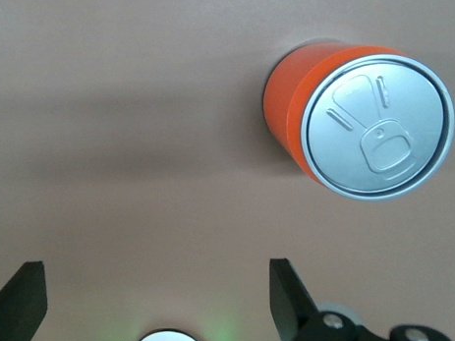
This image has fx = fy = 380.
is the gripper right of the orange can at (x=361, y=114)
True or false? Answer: false
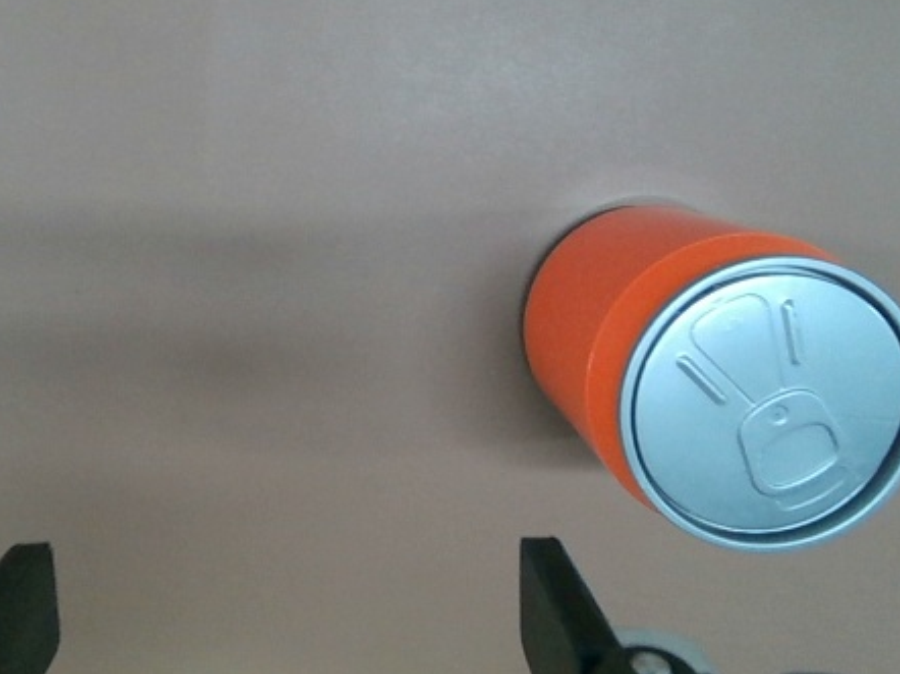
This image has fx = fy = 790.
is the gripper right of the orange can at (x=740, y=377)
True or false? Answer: false
